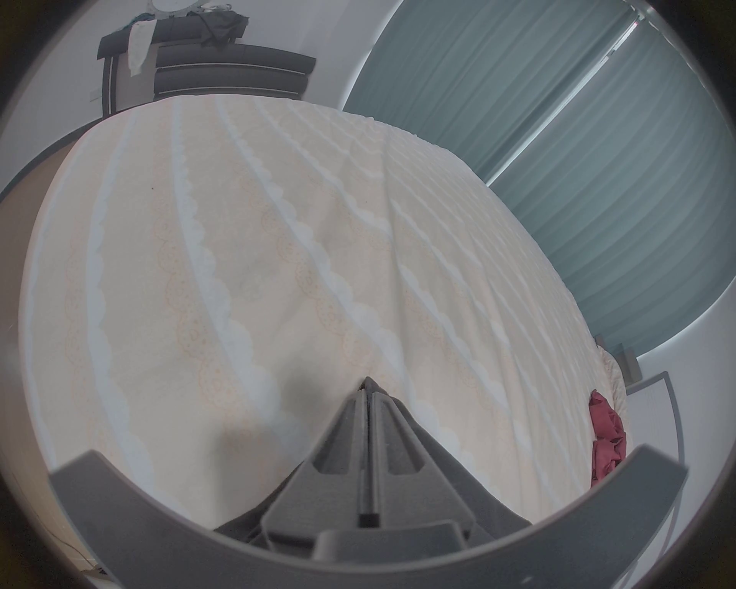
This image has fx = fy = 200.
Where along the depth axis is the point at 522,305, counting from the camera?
~11.8 in
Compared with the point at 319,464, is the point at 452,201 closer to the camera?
Nope
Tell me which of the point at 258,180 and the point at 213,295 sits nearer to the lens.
The point at 213,295
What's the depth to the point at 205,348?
~3.3 in
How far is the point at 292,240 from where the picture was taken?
~5.7 in
